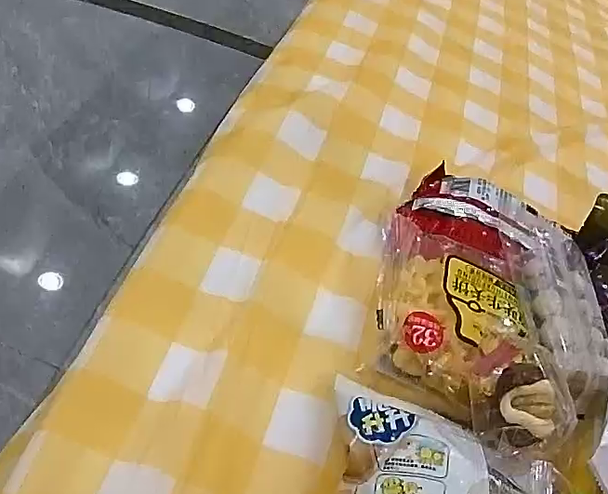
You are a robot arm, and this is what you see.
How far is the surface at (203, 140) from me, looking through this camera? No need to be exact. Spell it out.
one thousand nineteen millimetres

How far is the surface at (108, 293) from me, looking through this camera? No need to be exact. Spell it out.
seven hundred eighty-five millimetres

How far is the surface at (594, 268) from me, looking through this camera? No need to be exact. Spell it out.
three hundred sixty-nine millimetres

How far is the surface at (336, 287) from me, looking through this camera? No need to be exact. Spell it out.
three hundred thirty-five millimetres

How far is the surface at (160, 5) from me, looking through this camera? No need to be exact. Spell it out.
one thousand two hundred sixty-five millimetres

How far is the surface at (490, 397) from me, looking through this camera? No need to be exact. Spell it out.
two hundred seventy-one millimetres

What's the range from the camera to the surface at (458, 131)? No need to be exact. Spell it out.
four hundred seventy-two millimetres

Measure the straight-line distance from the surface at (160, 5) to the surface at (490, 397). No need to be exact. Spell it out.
one thousand one hundred seventy-eight millimetres

